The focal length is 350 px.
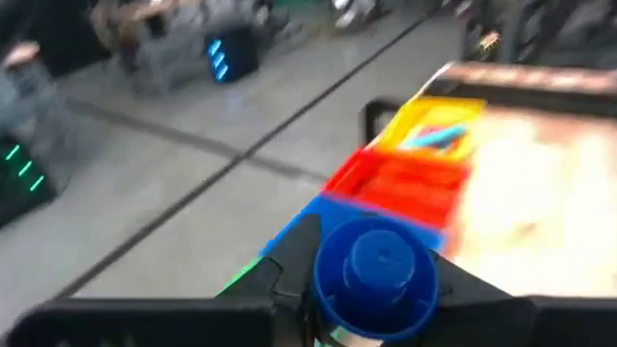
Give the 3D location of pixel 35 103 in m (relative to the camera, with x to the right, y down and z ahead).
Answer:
(-1.880, -0.481, 2.366)

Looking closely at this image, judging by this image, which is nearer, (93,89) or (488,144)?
(488,144)

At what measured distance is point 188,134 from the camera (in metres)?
2.668

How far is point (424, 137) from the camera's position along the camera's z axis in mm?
521

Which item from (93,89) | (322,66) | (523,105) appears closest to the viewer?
(523,105)

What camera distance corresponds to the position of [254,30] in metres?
3.598

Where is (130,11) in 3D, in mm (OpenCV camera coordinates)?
(-1499, -1370, 2884)

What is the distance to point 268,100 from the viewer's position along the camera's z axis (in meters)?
2.952

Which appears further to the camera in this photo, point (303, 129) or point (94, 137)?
point (94, 137)

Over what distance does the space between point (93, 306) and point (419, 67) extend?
324.2cm

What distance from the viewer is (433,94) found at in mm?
673

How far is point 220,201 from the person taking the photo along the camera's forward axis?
1.915m

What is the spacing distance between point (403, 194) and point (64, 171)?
278.4cm

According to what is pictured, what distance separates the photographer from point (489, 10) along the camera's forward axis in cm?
212.0

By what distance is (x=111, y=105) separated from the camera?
341.7 centimetres

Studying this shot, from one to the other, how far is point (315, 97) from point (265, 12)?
1865mm

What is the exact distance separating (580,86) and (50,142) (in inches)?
125.71

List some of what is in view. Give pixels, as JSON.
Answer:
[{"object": "blue-capped marker", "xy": [374, 277]}]
